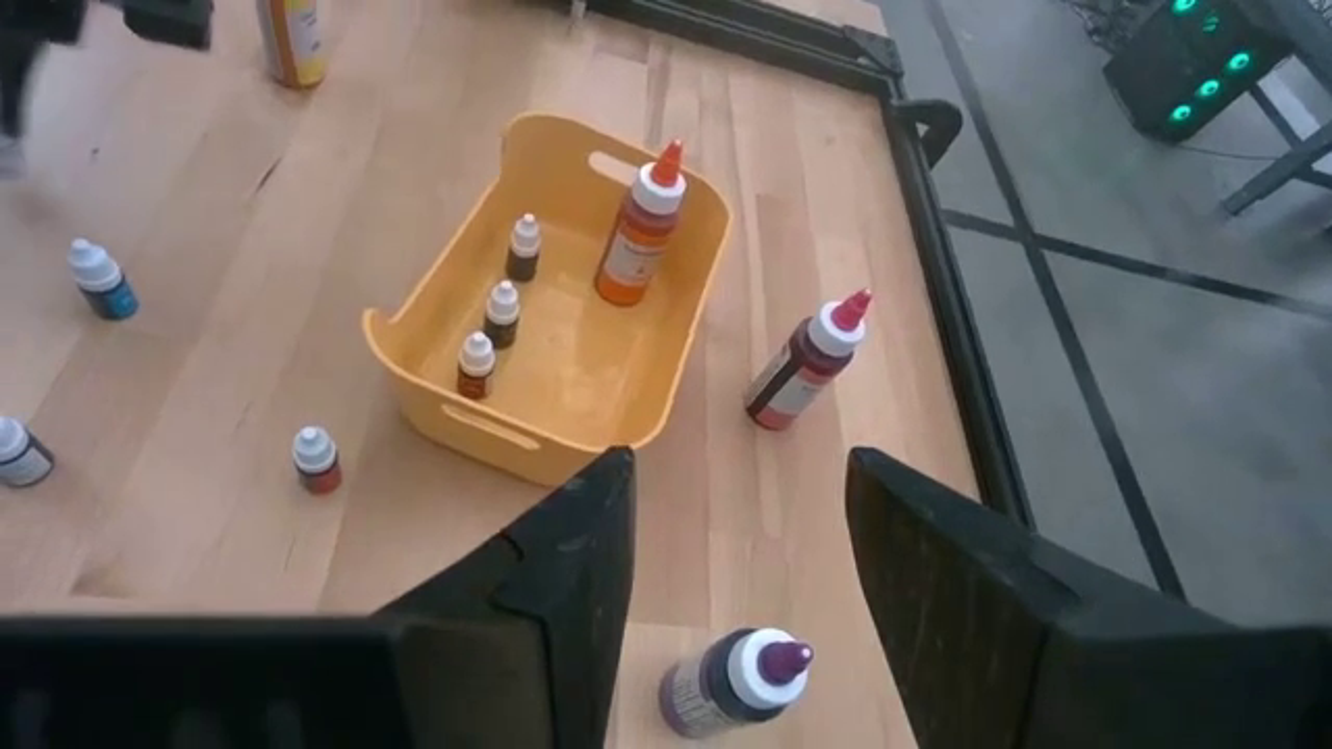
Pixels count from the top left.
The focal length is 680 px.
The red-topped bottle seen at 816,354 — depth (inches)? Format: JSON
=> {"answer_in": 14.5}
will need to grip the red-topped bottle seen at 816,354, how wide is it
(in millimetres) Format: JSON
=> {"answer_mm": 32}
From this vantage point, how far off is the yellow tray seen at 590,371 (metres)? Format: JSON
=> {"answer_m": 0.406}
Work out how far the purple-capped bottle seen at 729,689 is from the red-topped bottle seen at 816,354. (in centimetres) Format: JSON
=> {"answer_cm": 18.1}
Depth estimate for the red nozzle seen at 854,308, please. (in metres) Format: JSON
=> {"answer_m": 0.352}
